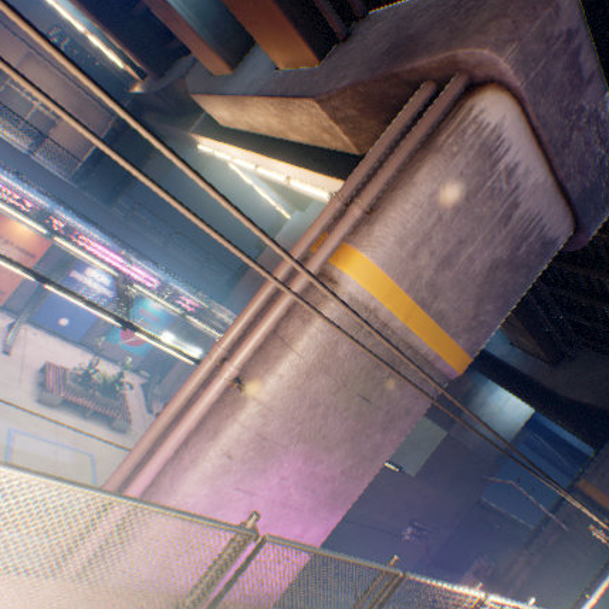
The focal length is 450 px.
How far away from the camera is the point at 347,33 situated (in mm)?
8277

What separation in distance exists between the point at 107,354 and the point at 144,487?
22.8 metres

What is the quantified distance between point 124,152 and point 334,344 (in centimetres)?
3057

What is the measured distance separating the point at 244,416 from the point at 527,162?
5.22 m

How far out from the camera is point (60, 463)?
16902mm

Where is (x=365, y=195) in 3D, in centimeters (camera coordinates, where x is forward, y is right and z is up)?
(585, 81, 142)

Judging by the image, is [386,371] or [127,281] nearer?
[386,371]

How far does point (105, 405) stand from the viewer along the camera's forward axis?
2120 cm

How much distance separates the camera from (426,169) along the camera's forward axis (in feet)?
18.8

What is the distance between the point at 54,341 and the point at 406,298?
77.6 feet

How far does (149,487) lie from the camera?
6389 millimetres

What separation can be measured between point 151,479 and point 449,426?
69.1 feet

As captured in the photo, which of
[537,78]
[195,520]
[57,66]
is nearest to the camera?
[195,520]

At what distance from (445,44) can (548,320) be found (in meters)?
12.1

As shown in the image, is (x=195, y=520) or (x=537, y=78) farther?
(x=537, y=78)

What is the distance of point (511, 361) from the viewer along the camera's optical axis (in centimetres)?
1779

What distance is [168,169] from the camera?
145 ft

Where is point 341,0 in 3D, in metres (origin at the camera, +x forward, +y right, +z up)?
(8.40, 0.71, 5.62)

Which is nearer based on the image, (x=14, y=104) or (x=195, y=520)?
(x=195, y=520)

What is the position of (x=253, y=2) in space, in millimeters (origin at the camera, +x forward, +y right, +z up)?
(8472, -910, 5566)

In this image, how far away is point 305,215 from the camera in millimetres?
27844

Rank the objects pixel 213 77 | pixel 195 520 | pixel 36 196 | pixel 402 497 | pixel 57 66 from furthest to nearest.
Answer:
pixel 57 66
pixel 402 497
pixel 36 196
pixel 213 77
pixel 195 520

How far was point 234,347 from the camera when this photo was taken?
6.78m
